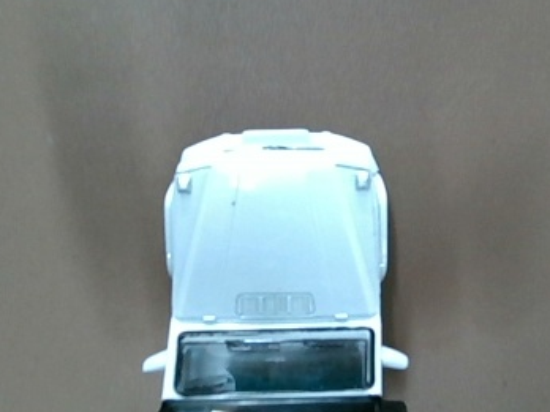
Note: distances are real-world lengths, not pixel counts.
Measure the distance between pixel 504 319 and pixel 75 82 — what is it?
0.13 metres

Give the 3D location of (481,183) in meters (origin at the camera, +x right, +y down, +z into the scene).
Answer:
(0.055, -0.006, 0.158)

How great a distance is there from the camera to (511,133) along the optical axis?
156mm

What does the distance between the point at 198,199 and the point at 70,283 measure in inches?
2.24

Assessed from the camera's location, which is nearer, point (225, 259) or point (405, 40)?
point (225, 259)

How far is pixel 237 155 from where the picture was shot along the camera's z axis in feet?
0.44

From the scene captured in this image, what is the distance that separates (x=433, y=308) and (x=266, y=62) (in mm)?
79

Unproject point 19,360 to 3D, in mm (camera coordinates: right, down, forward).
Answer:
(-70, 42, 173)

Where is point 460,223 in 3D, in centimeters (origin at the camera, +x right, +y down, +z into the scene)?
(5.0, 0.5, 16.0)

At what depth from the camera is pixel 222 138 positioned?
0.14 metres

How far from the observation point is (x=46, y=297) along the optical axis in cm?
17.0

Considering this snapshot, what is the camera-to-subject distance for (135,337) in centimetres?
17.0

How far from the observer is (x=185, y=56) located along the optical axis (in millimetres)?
158

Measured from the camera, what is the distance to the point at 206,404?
0.404 ft

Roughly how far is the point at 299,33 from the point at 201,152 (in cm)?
4.3

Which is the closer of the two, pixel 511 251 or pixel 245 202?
pixel 245 202

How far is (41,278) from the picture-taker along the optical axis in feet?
0.56

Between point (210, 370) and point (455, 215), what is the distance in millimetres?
76

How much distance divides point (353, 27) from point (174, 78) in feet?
0.16

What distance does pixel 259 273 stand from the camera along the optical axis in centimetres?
13.0
